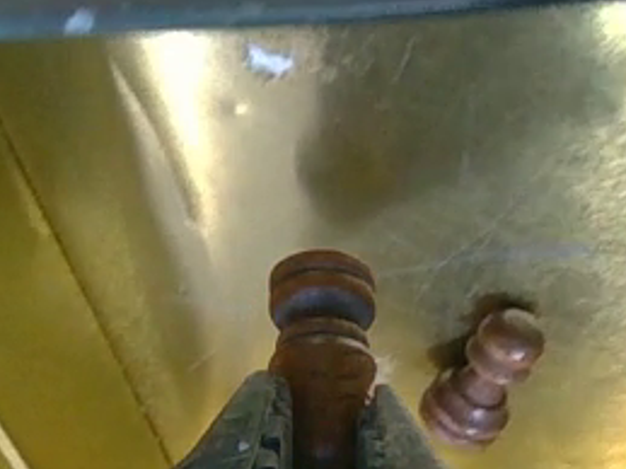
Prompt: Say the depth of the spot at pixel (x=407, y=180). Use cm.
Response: Close to 16.4 centimeters.

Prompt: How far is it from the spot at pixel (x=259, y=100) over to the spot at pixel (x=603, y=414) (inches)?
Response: 3.8 inches

